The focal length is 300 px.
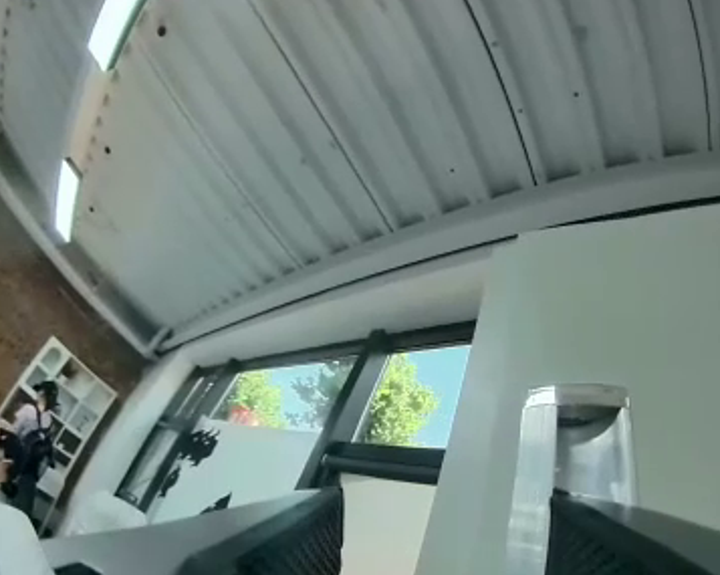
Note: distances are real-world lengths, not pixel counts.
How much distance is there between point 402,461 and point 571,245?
3.137 feet

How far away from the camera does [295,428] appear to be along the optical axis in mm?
1545

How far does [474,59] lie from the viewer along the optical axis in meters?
0.963

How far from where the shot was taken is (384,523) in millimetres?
812

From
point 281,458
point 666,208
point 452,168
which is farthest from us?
point 281,458

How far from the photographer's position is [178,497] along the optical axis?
5.656 feet

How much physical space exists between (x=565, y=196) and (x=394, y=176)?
75.1 cm

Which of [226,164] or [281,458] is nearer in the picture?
[281,458]

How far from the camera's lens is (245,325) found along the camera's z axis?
92.16 inches

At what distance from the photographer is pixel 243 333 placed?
7.740ft

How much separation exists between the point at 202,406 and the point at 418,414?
225.0 centimetres

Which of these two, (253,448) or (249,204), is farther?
(249,204)

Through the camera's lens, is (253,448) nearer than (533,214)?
No

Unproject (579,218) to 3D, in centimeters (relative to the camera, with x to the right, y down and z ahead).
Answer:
(78.7, -28.7, 94.4)

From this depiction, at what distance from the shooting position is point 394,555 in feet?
2.300

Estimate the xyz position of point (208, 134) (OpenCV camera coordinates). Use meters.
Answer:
(-0.872, -0.868, 1.685)

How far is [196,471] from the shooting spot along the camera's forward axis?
183.3 centimetres

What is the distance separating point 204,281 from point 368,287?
183.9 centimetres

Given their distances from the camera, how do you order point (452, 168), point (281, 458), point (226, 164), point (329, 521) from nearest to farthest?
point (329, 521) → point (452, 168) → point (281, 458) → point (226, 164)

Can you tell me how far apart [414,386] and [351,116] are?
3.979ft

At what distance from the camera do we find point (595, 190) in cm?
87.9

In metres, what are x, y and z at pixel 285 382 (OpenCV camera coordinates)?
(-0.512, 0.612, 2.004)

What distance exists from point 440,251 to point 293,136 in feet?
2.973
